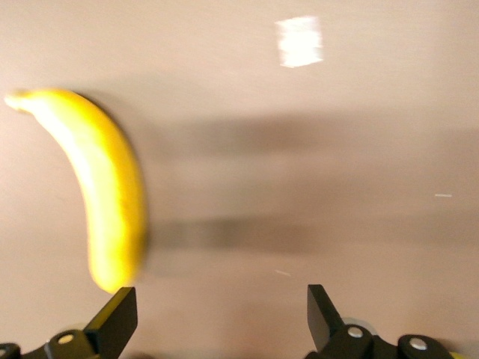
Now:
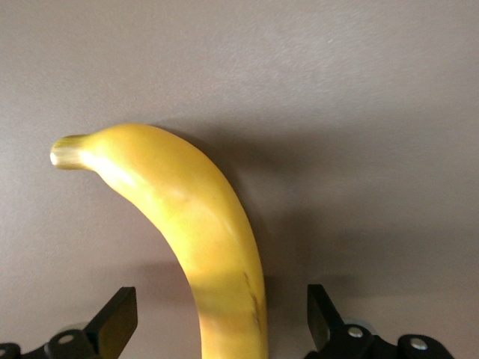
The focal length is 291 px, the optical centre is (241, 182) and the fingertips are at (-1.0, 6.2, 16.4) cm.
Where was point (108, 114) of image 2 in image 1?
[46, 77]
